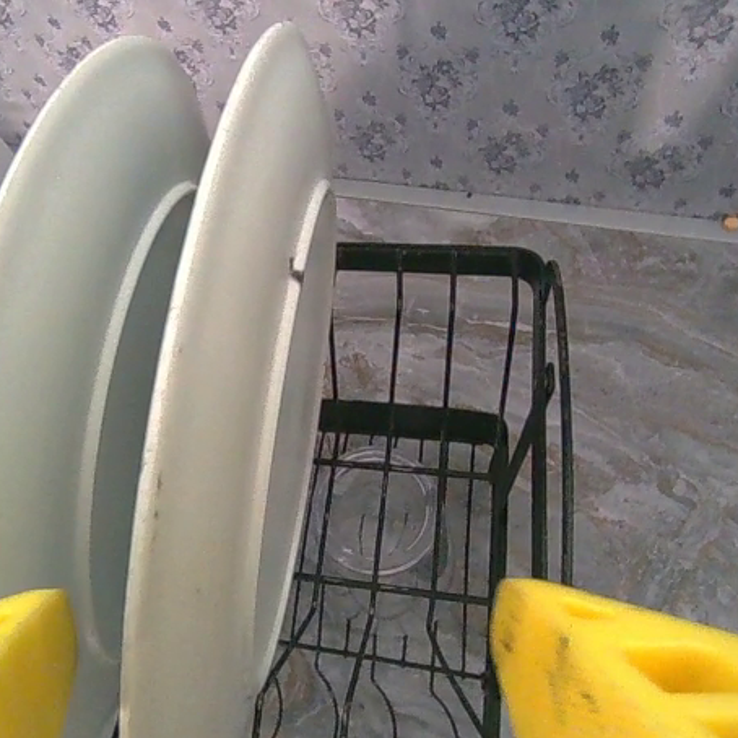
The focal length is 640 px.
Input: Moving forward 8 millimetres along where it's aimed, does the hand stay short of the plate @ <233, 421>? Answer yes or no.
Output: yes
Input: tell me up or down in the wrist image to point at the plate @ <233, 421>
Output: up
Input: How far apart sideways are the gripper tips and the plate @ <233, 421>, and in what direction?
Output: 8 millimetres to the left
